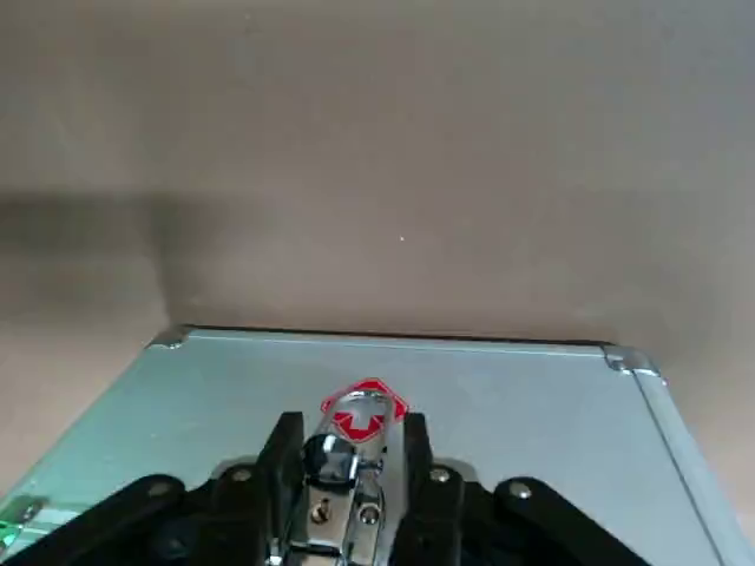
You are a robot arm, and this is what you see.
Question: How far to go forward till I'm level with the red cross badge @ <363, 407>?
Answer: 0.012 m

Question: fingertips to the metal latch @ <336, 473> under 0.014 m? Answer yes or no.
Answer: no

